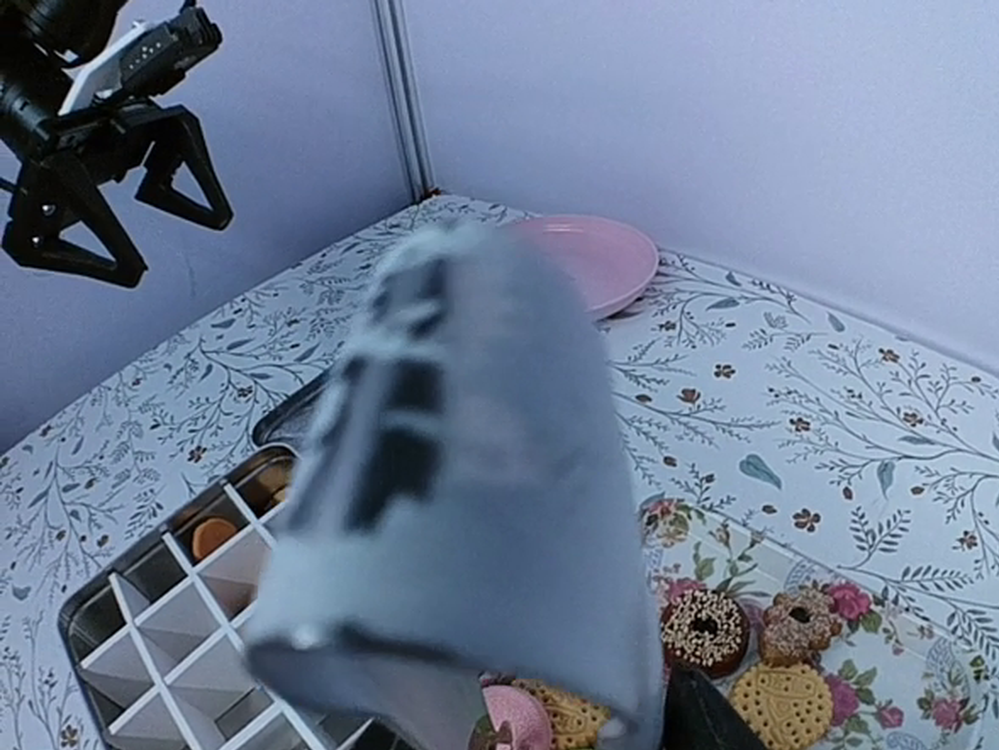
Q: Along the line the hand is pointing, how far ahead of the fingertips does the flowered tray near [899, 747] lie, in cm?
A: 5.0
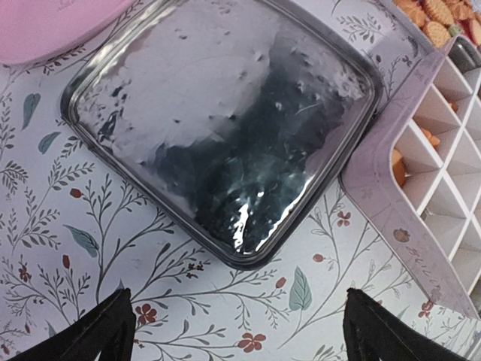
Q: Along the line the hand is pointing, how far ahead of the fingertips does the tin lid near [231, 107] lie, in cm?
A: 10.8
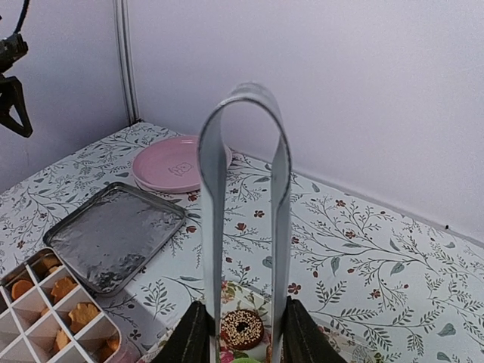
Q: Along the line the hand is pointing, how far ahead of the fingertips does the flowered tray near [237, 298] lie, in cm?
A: 13.0
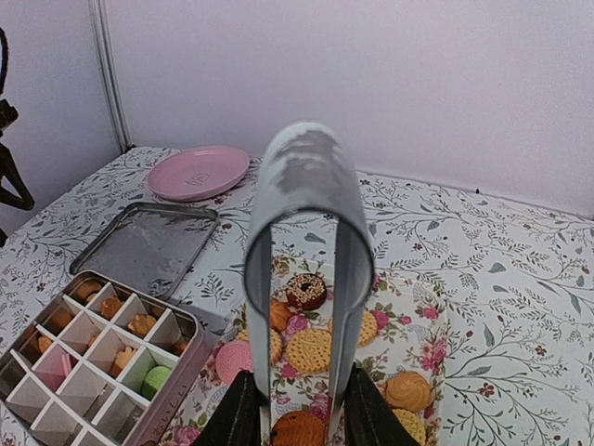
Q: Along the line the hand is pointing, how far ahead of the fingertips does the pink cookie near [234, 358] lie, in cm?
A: 12.5
